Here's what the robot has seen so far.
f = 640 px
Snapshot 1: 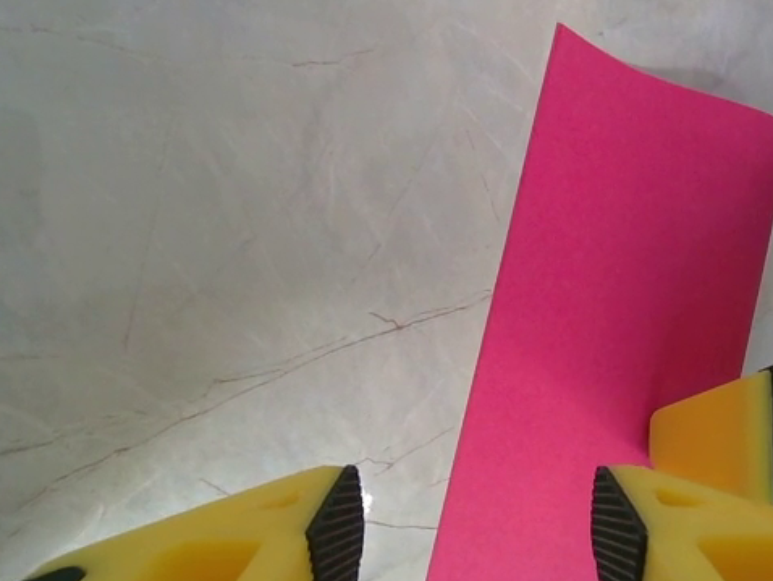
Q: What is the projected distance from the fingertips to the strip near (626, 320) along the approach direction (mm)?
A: about 86 mm
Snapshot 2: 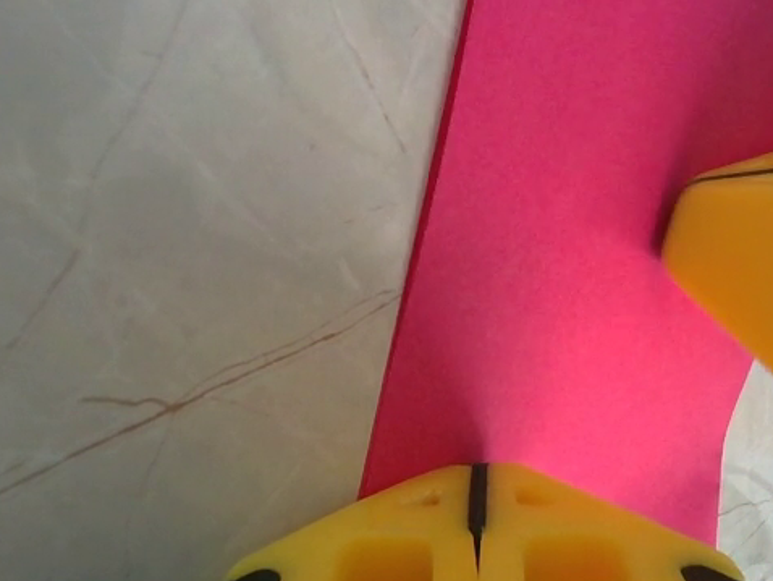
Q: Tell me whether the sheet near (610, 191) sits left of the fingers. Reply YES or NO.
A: NO
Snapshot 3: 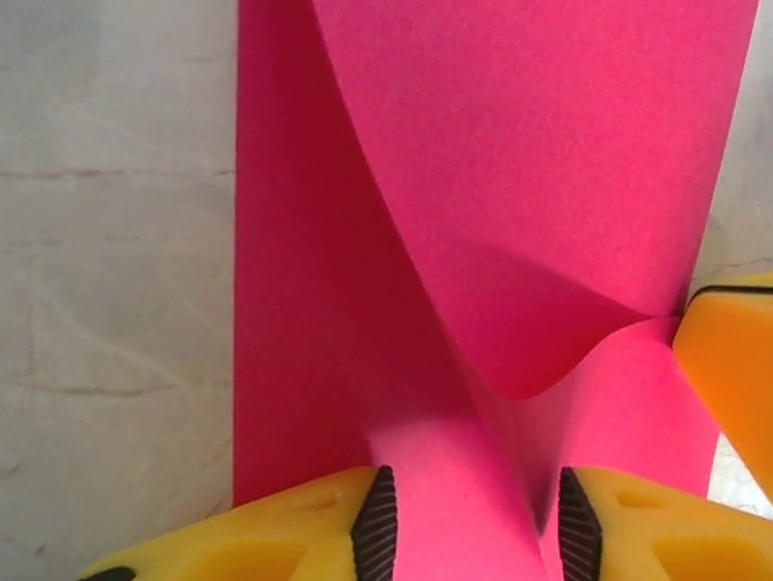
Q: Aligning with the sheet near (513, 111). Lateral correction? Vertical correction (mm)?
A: right 5 mm / up 52 mm
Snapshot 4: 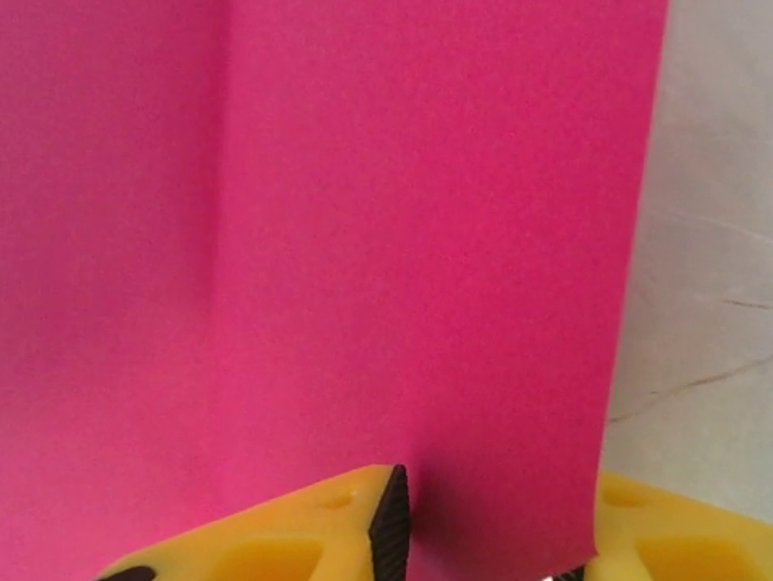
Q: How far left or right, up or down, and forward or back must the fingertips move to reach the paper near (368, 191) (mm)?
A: left 19 mm / up 33 mm / forward 40 mm
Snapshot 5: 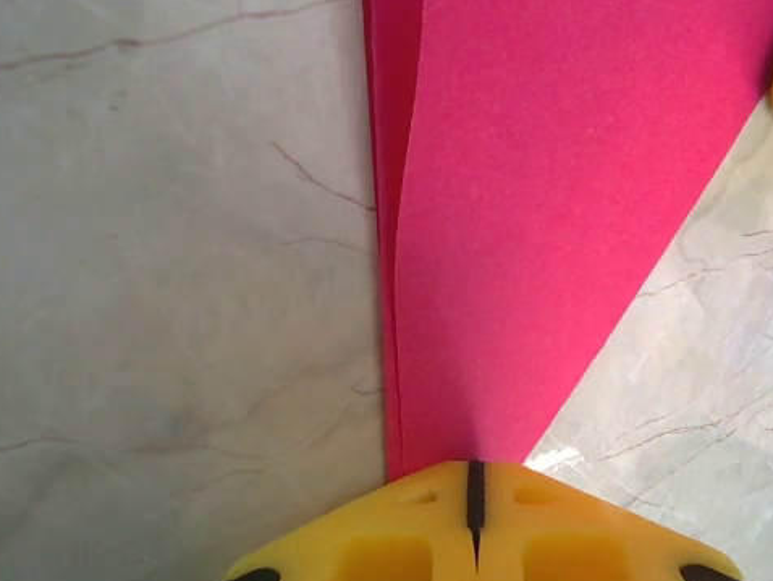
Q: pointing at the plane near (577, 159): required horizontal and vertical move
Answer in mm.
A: right 13 mm / up 47 mm
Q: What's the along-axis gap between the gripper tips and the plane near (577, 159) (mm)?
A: about 13 mm
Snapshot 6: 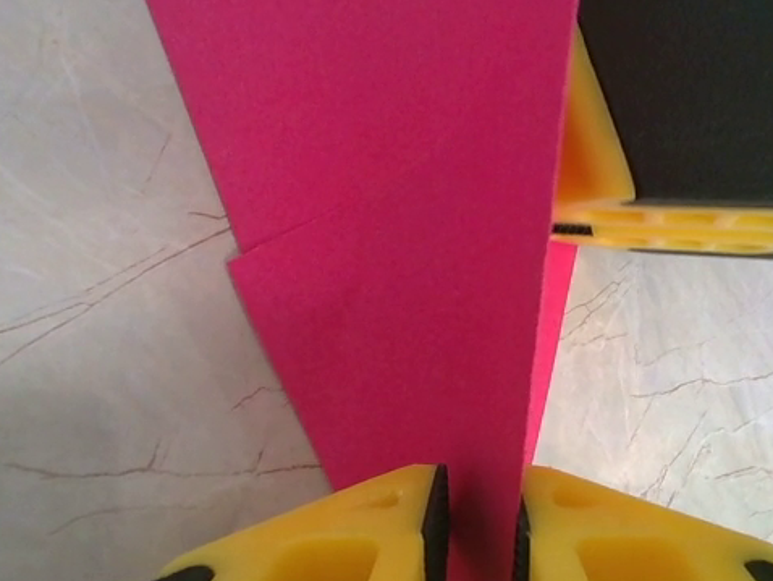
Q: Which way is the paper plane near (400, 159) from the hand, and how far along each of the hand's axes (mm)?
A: left 11 mm / up 44 mm / forward 24 mm
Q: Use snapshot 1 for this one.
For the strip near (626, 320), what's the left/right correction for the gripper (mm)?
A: right 44 mm
